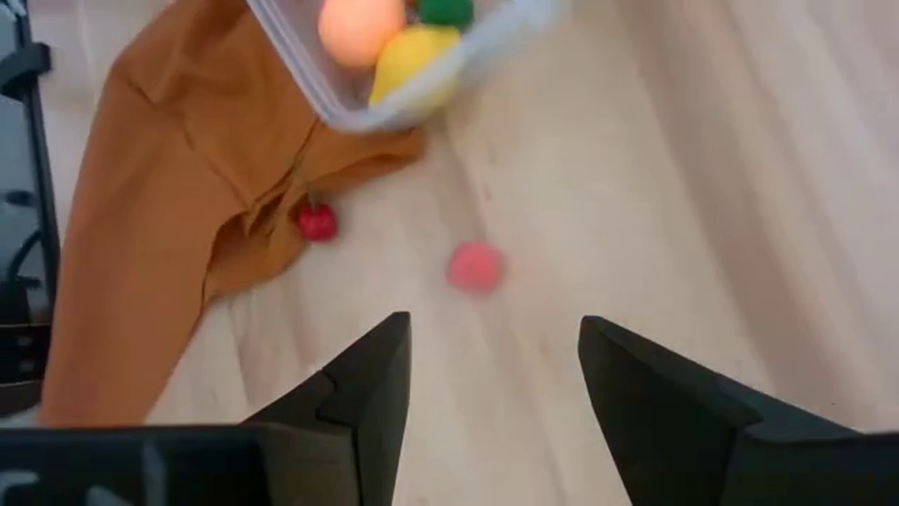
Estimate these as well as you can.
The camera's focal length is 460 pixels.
(1) If the image were spun a whole turn in its own plane, would the small pink ball at (475, 262) lie to the right or left of the red cherry at (316, 219)?
Solution: right
(2) For an observer opposite the camera and looking at it, does the small pink ball at (475, 262) appear to the left of the red cherry at (316, 219)?
Solution: yes
